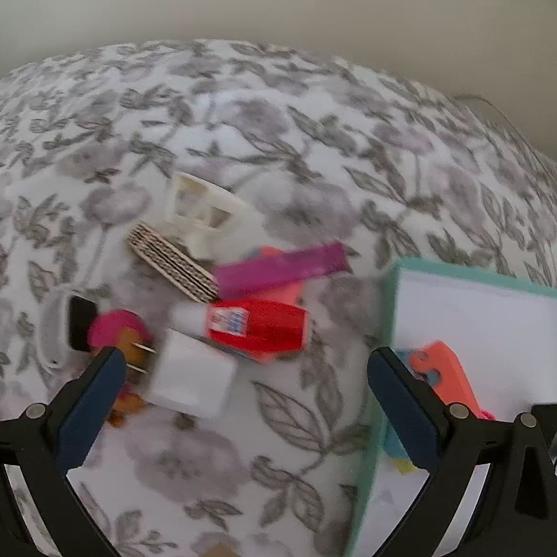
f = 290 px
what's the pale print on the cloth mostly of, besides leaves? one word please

flowers

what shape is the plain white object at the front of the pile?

it's roughly square.

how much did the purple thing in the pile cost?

can't tell from the photo

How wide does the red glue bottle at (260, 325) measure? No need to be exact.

3 cm

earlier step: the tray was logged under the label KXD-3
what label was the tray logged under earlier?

it was logged under KXD-3.

